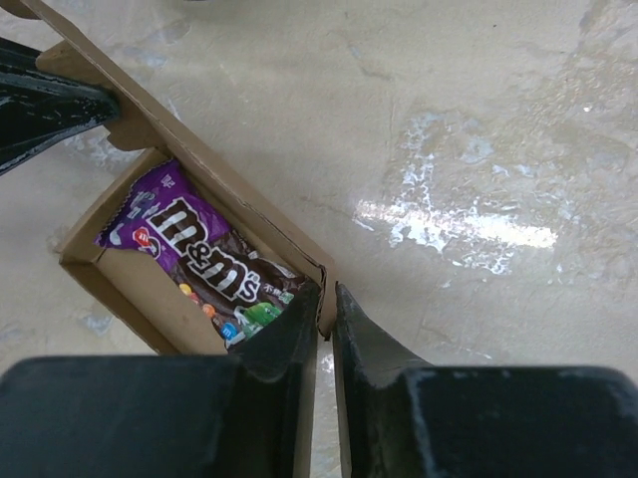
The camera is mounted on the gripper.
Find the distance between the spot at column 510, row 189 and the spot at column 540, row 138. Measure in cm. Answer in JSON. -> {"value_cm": 3.1}
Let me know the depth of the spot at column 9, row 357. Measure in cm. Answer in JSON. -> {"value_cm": 25.2}
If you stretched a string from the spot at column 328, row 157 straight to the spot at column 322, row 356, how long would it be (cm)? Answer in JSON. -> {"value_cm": 11.1}
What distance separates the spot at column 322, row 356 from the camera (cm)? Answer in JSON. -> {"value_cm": 21.7}
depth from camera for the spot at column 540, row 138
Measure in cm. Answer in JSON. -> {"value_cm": 20.3}
